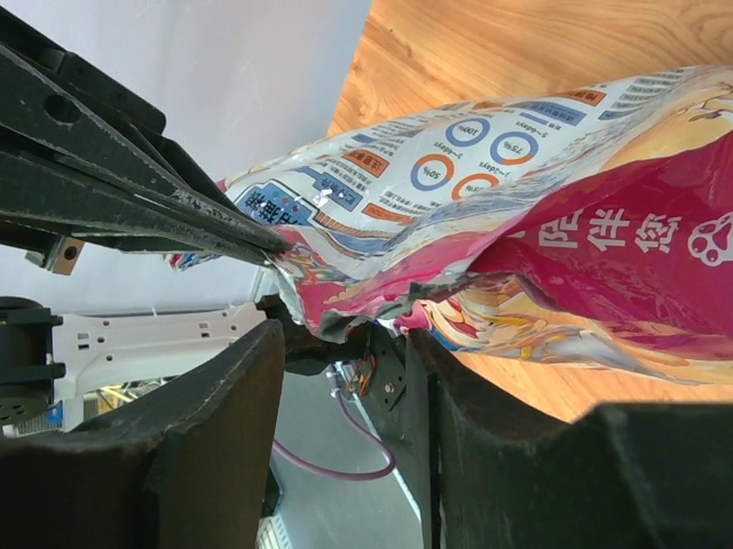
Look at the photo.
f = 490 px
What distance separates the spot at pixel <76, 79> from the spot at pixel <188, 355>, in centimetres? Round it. 33 centimetres.
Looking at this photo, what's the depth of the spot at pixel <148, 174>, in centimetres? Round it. 15 centimetres.
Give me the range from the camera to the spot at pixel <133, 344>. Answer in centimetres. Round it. 43 centimetres.
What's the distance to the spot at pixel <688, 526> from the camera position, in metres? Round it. 0.03 metres.
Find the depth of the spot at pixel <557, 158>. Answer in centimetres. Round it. 24 centimetres.
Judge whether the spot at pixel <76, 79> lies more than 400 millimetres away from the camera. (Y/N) N.
